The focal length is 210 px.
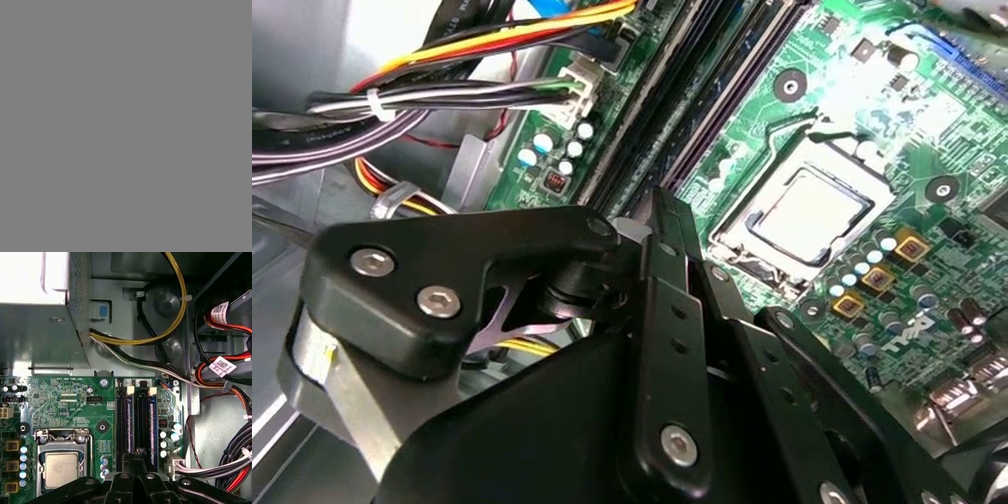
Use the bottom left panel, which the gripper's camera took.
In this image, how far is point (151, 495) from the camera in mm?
86

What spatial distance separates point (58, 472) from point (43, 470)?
0.55 inches

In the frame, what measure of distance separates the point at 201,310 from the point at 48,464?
197 mm

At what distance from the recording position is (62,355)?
146mm

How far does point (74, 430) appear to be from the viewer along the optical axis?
0.196 meters

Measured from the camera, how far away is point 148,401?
197 millimetres

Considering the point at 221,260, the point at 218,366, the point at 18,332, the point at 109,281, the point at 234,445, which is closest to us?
the point at 18,332

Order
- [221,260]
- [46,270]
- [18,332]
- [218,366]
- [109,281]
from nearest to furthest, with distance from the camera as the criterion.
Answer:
[46,270] → [18,332] → [218,366] → [221,260] → [109,281]

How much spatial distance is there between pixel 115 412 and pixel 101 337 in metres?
0.074

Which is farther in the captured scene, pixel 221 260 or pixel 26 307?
pixel 221 260

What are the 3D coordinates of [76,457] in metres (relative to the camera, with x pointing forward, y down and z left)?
(0.191, 0.074, 0.046)

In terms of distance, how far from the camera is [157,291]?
233mm

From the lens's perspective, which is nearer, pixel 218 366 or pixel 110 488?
pixel 110 488

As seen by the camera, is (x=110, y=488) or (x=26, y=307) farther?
(x=110, y=488)

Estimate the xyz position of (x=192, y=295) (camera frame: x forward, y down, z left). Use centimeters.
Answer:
(23.2, -9.2, -7.4)

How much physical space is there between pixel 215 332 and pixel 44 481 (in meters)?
0.225

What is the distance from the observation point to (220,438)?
0.763 feet

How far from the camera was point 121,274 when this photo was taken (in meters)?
0.223

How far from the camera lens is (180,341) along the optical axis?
231 mm

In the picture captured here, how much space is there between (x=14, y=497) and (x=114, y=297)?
0.728 ft

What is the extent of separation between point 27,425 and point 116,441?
0.283 feet

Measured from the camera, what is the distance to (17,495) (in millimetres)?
187

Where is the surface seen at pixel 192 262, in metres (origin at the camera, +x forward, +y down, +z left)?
(0.195, -0.108, -0.062)
